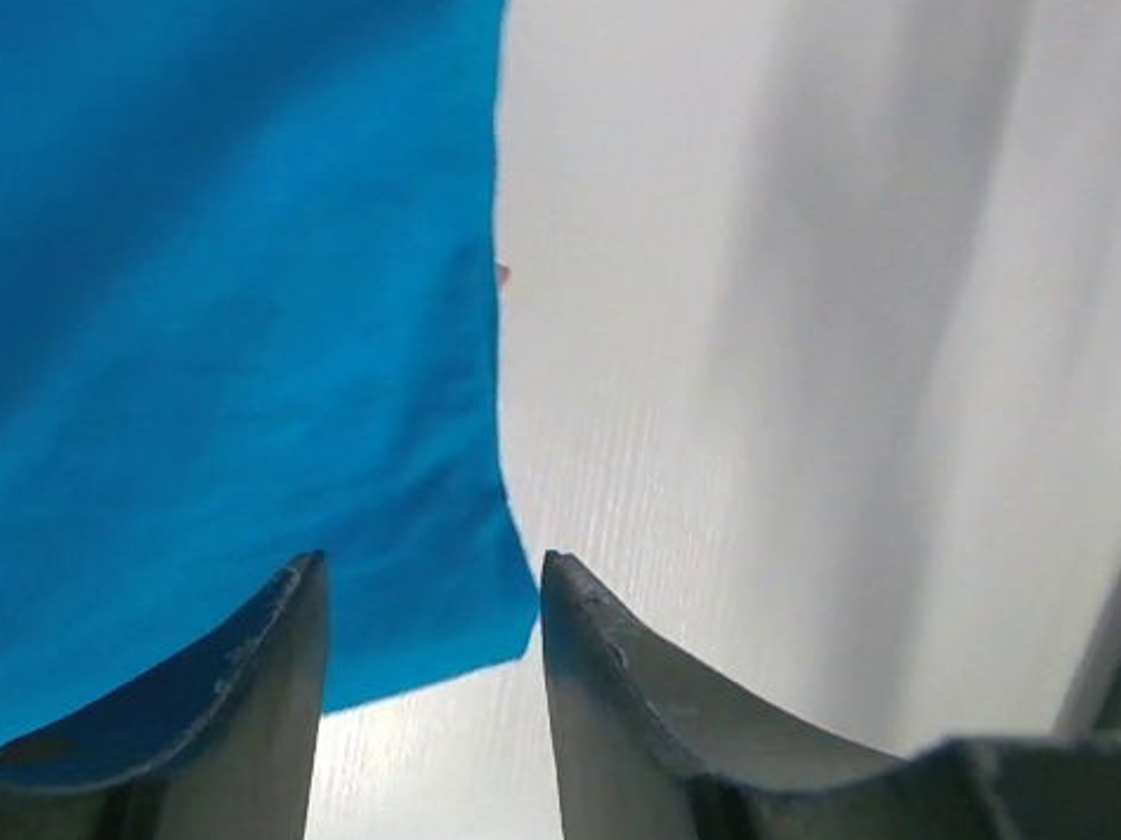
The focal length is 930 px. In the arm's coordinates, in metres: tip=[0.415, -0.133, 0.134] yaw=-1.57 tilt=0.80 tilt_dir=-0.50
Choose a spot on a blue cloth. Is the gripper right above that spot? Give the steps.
Blue cloth: at (88, 194)
Going straight down, the gripper lands at: (264, 458)
Error right in the picture: about -0.037 m
Error up in the picture: about 0.063 m
Picture right, in the arm's axes = (cos(yaw), sin(yaw)) = (cos(-1.57), sin(-1.57)) = (0.001, -1.000)
Picture up, in the arm's axes = (-sin(yaw), cos(yaw)) = (1.000, 0.001)
Move = error right * picture right + error up * picture up = -0.037 * (0.001, -1.000) + 0.063 * (1.000, 0.001) = (0.063, 0.037) m
Goal = tip + move = (0.415, -0.133) + (0.063, 0.037) = (0.478, -0.096) m
Distance to move = sqrt(0.063^2 + 0.037^2) = 0.073 m
Lined up (within 0.02 m)? 0.073 >= 0.02, so no
